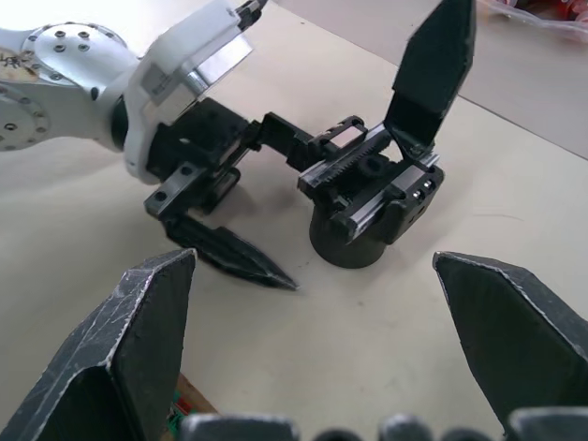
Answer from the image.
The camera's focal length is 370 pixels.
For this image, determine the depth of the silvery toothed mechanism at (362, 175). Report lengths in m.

0.175 meters

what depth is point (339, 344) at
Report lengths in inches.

7.3 inches

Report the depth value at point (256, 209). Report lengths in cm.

23.3 centimeters

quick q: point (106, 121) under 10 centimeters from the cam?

no

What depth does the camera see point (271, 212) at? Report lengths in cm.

23.3 centimeters

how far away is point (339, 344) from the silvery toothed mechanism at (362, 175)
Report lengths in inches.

3.4 inches

